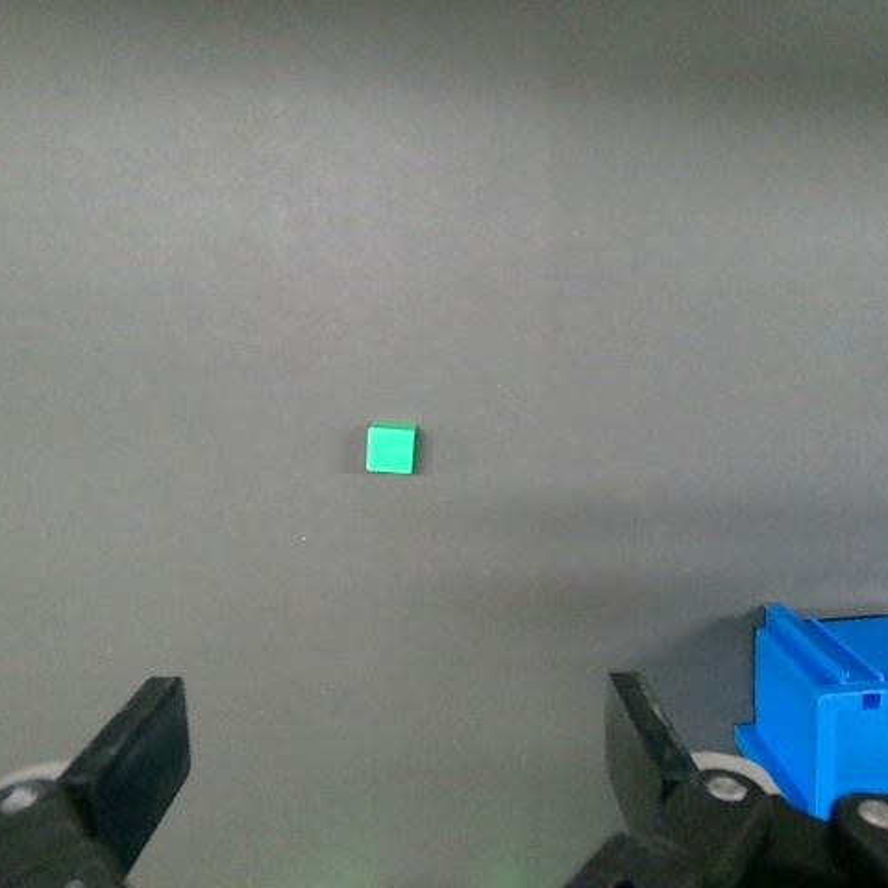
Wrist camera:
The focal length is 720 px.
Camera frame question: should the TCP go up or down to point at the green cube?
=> up
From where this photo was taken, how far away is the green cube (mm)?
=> about 579 mm
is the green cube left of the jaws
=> yes
